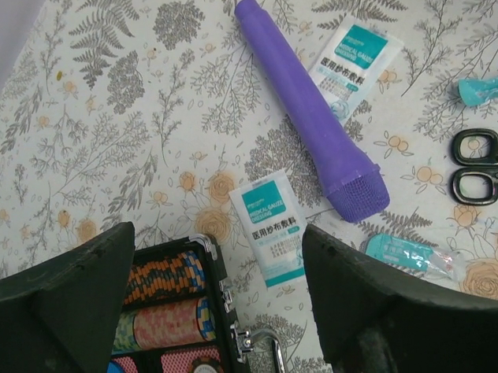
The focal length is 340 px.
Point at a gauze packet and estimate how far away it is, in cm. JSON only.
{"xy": [273, 221], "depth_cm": 32.3}
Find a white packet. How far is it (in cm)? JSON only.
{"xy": [362, 49], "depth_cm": 30.6}
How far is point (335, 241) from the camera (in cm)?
11.6
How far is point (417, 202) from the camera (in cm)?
28.6
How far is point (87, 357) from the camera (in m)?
0.097
